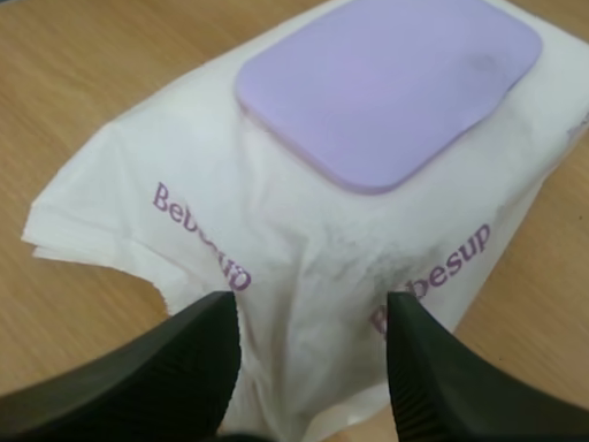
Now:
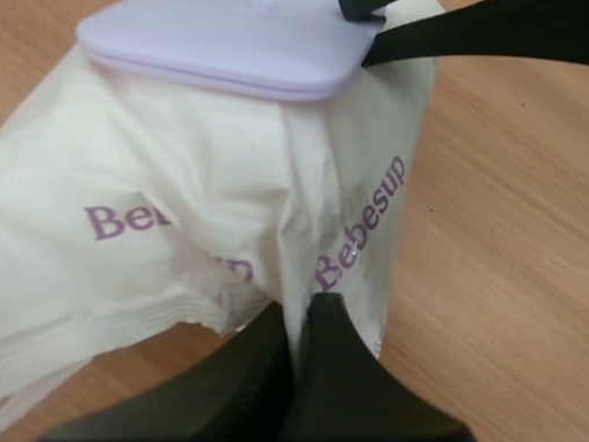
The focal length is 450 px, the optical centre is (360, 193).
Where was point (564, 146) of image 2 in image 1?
out of view
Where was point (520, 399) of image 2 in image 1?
out of view
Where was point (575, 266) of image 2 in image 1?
out of view
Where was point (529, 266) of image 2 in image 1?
out of view
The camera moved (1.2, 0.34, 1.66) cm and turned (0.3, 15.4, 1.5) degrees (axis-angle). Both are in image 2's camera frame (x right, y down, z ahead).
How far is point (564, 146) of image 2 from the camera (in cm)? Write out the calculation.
In image 1: out of view, so can't triangulate
Estimated depth: about 31.1 cm
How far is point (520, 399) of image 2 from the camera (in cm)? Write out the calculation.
In image 1: out of view, so can't triangulate
Estimated depth: about 19.0 cm
